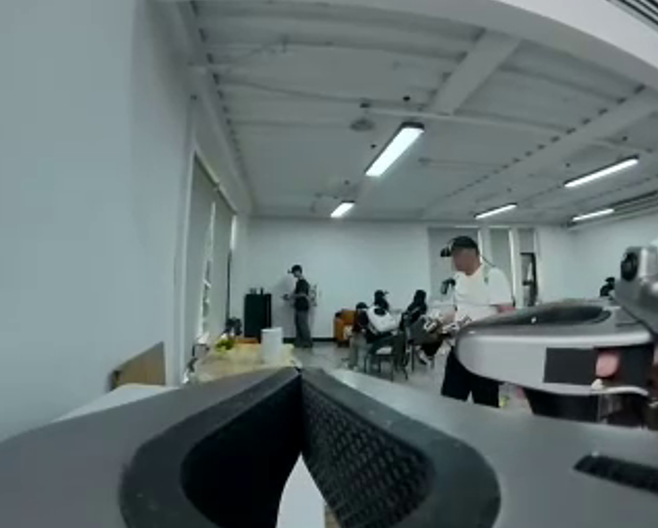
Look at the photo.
The z-distance from the camera to the point at (512, 1) is 113 cm.
The point at (352, 245) is at a depth of 474 cm.
The point at (439, 112) sits 247 cm from the camera.
Measured from the camera, the farther of the point at (311, 189) and the point at (539, 65) is the point at (311, 189).
